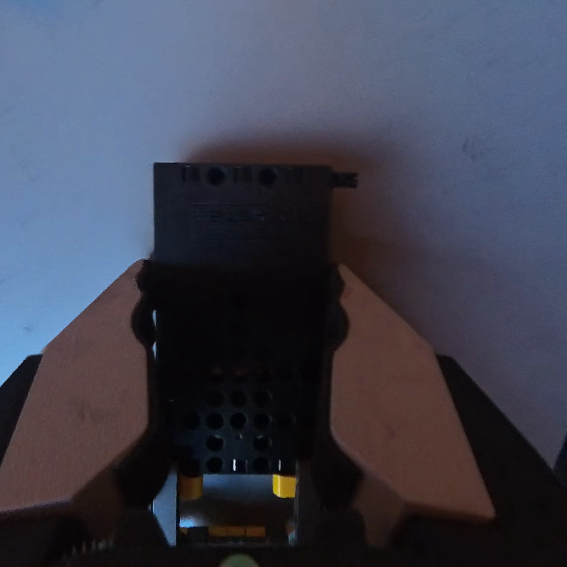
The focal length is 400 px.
Looking through the camera, point [74, 144] is about 14.1 cm away.
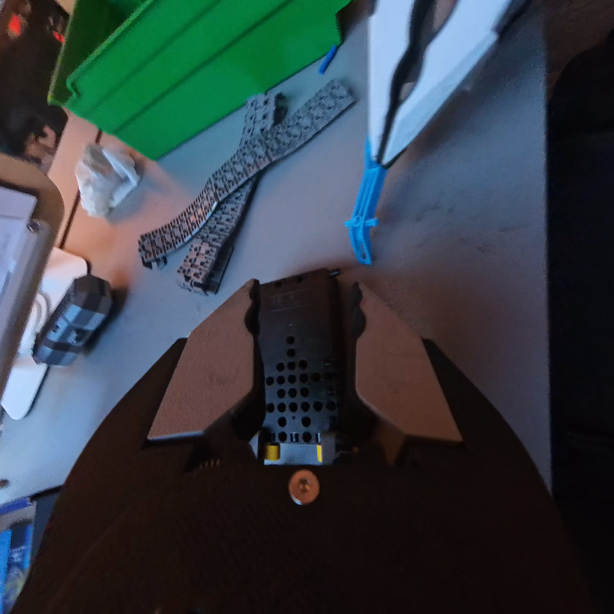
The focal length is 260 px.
Looking through the camera, point [84, 332] is about 28.2 cm away.
